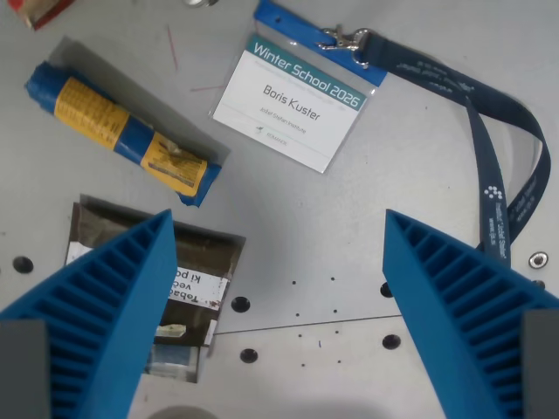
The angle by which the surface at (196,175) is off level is 32°.
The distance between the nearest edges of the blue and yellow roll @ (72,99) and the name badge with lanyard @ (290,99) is 2.9 cm.
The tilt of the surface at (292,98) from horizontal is 0°.
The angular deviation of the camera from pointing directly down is 24°.
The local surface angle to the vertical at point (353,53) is 80°.
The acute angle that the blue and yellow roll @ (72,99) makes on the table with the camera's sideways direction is 35°.
